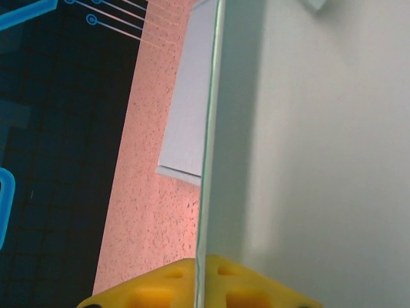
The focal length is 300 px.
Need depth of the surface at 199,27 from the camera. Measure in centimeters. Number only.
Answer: 24.8
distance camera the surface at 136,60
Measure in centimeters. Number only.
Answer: 52.6
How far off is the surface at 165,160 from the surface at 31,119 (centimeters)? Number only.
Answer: 29.7
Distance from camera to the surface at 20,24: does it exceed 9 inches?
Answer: yes
